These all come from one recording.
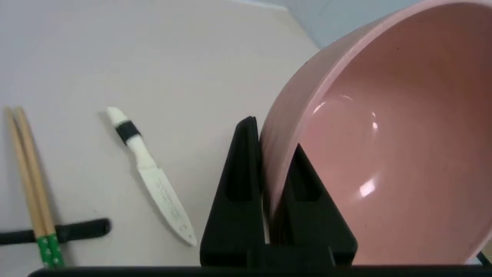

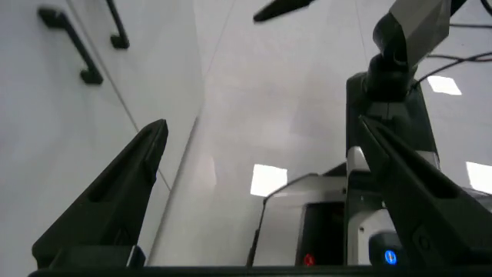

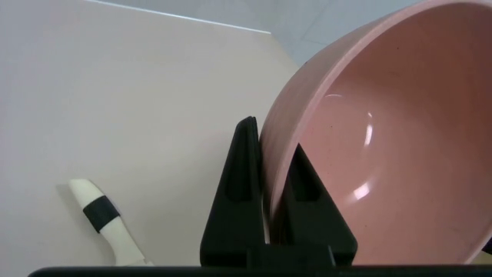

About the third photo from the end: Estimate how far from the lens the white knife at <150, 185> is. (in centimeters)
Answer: approx. 29.7 centimetres
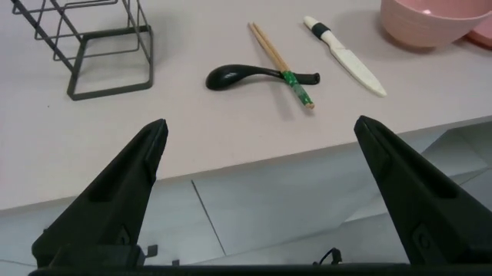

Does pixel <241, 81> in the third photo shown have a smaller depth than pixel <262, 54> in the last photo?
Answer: no
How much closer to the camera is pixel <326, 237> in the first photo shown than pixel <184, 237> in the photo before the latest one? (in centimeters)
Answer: 20.6 centimetres
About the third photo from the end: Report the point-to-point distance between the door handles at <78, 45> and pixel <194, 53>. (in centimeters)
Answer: approx. 53.9 centimetres
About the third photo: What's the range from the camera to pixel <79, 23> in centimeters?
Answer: approx. 42.0 centimetres
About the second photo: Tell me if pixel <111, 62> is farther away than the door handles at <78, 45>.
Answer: yes
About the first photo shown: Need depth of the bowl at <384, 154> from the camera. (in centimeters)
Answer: approx. 16.1 centimetres
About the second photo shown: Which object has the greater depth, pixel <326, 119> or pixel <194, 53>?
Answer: pixel <326, 119>
